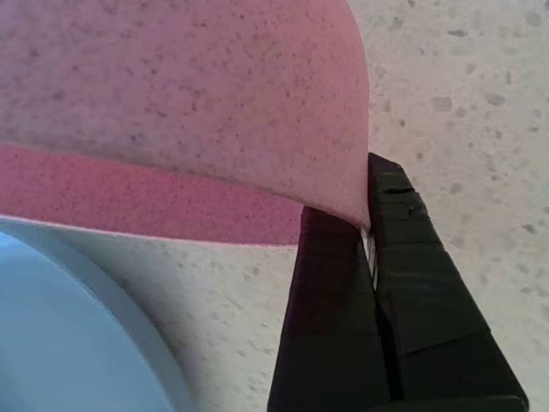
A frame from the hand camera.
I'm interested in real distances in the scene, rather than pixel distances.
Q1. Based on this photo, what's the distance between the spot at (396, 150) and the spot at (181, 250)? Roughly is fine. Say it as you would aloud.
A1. one hundred two millimetres

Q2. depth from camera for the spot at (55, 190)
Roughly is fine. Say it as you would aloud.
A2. one hundred sixty-five millimetres

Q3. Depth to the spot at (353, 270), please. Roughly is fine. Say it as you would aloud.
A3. ninety-two millimetres

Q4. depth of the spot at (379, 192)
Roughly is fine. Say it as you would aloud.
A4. one hundred thirteen millimetres

